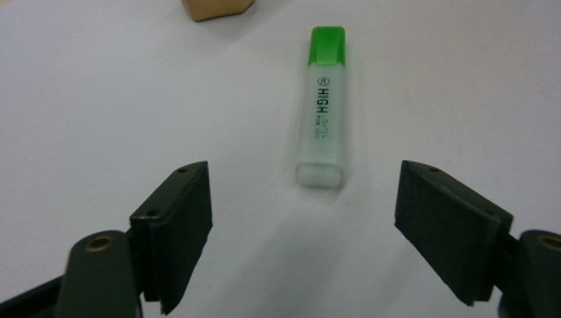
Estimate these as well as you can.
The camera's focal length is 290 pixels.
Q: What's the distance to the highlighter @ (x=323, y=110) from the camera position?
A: 7in
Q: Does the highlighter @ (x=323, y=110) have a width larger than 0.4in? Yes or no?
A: yes
